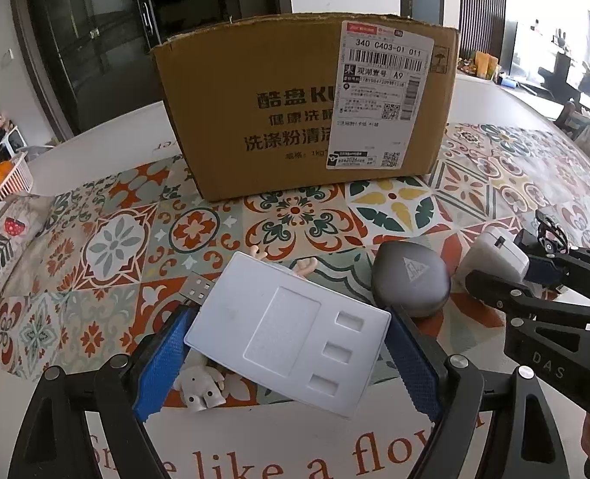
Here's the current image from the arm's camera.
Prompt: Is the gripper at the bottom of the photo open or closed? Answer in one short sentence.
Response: Its fingers are spread apart, with a flat white object between them.

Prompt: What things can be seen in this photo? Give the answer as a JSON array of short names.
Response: ["cardboard box", "shipping label", "flat white rectangular device", "dark grey rounded object", "small white figurine", "white block-like object", "patterned mat", "black gripper fingers"]

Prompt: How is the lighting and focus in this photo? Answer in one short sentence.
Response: The scene is evenly lit and mostly in clear focus.

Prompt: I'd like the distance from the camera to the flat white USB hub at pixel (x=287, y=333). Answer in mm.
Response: Around 99 mm

